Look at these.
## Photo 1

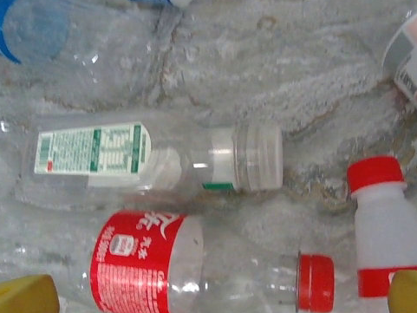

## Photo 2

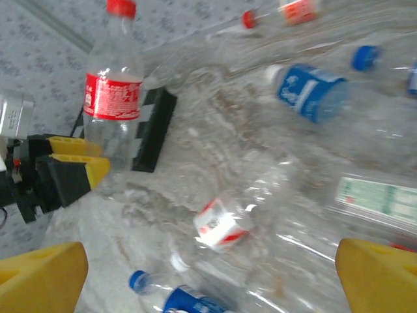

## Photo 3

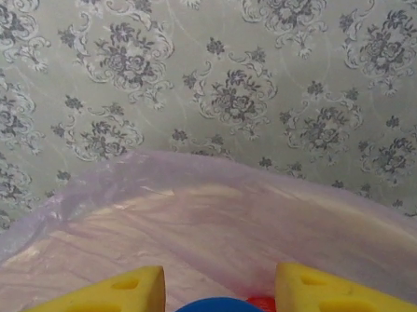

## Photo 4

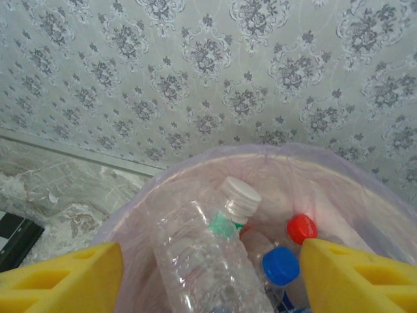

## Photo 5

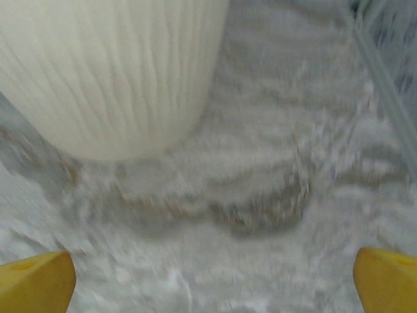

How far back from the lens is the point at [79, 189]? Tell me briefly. The point at [79, 189] sits 29.4 centimeters from the camera.
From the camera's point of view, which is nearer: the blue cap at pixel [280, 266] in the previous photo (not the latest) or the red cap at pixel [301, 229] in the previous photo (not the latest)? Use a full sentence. Between the blue cap at pixel [280, 266] in the previous photo (not the latest) and the red cap at pixel [301, 229] in the previous photo (not the latest), the lens is nearest to the blue cap.
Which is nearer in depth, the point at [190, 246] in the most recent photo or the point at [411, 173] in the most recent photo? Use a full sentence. Between the point at [190, 246] in the most recent photo and the point at [411, 173] in the most recent photo, the lens is nearest to the point at [190, 246] in the most recent photo.
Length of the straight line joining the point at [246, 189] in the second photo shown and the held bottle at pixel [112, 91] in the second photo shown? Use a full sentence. Going straight from the point at [246, 189] in the second photo shown to the held bottle at pixel [112, 91] in the second photo shown covers 22.8 centimeters.
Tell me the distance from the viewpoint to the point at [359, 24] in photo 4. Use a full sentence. The depth of the point at [359, 24] in photo 4 is 25.7 centimeters.
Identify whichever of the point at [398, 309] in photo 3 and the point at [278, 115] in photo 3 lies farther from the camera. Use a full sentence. Between the point at [398, 309] in photo 3 and the point at [278, 115] in photo 3, the more distant from the lens is the point at [278, 115] in photo 3.
